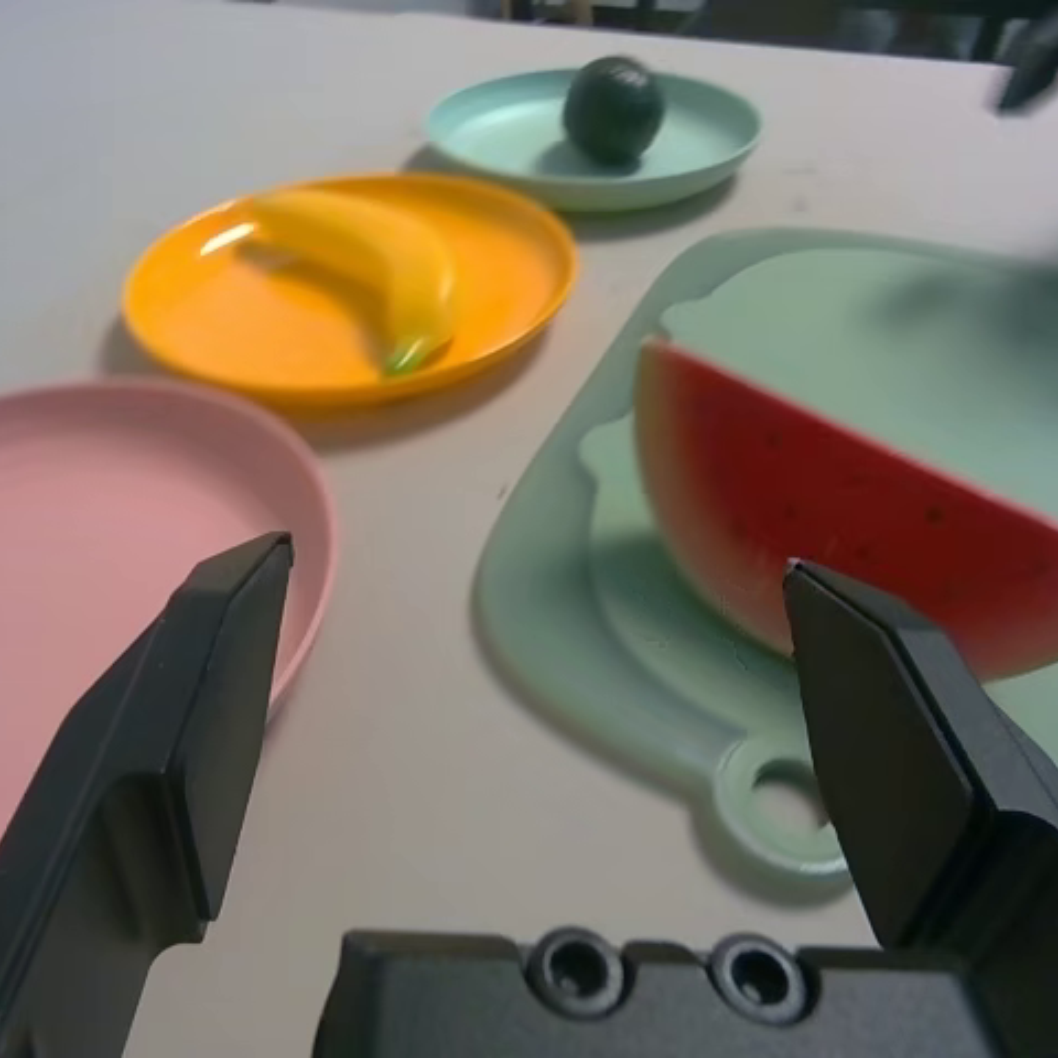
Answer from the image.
(1) How wide should I open the fingers to get around the dark green avocado at pixel 613,109? In cm, please.
Solution: 5.3 centimeters
(2) If I'm looking through this camera, how far away is the yellow banana at pixel 373,243? In cm, please.
Solution: 37.9 centimeters
(3) Between the dark green avocado at pixel 613,109 and the watermelon wedge at pixel 757,483, which is nearer the lens?
Solution: the watermelon wedge
(4) How far is the green plate at pixel 501,126 from the dark green avocado at pixel 613,109? In cm, please.
Solution: 9.2 centimeters
